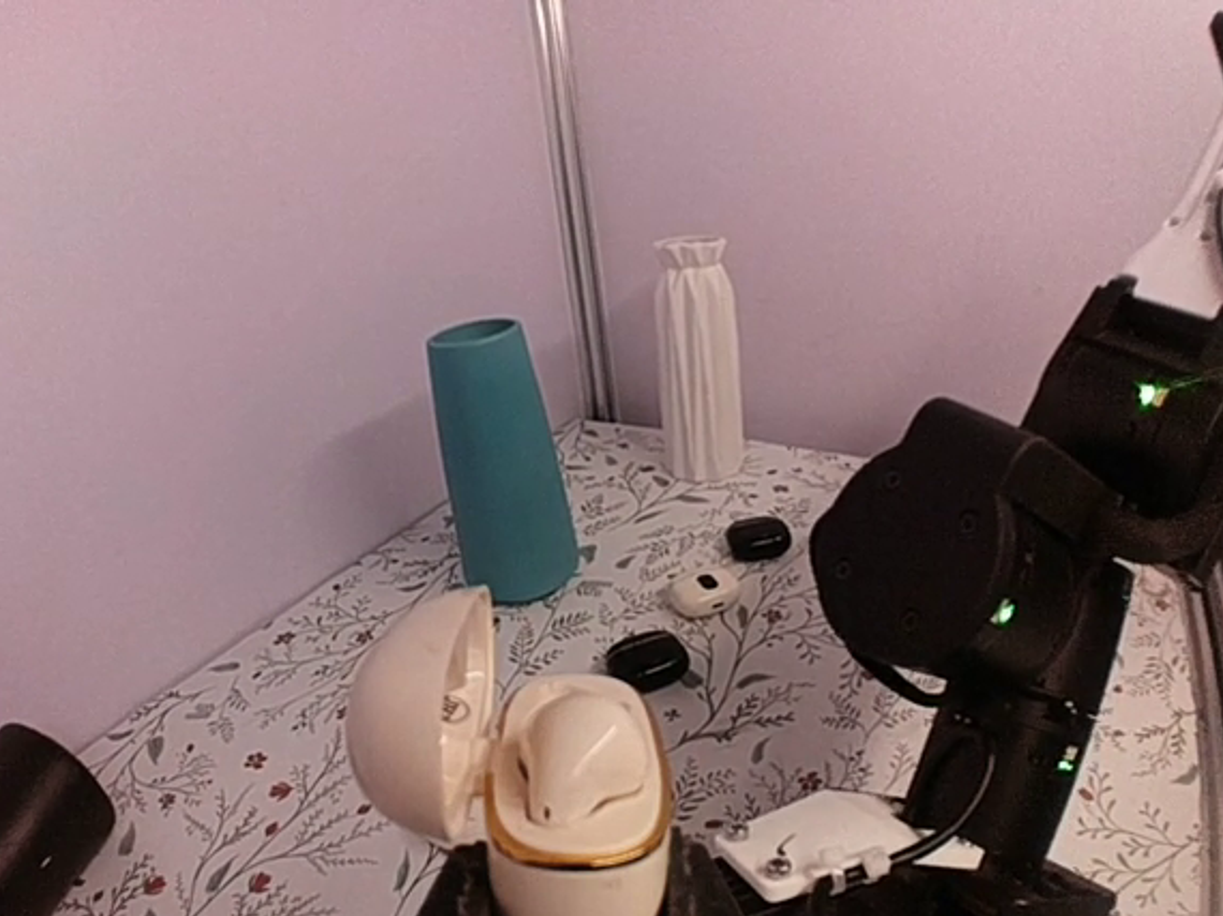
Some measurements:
What is the Euclidean distance between the lid at (417,724) and the earbud at (584,749) (meters)? -> 0.019
I need the width of the earbud. Answer in meters. -> 0.014
